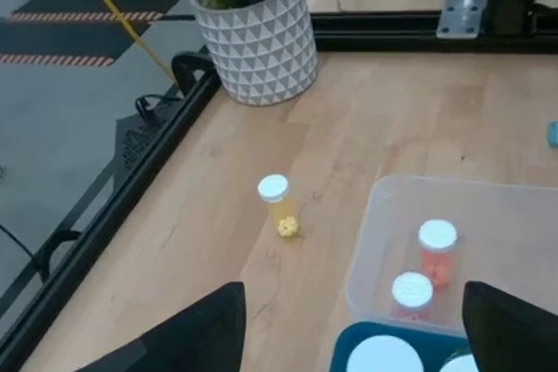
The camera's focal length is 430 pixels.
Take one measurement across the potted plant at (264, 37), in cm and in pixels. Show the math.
True span ≈ 12.3 cm
Opposite edges: (209, 49), (311, 28)
Apparent span = √((311 - 209)² + (49 - 28)²) = 104 px
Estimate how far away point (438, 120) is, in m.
0.48
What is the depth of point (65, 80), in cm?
248.3
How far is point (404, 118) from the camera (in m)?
0.49
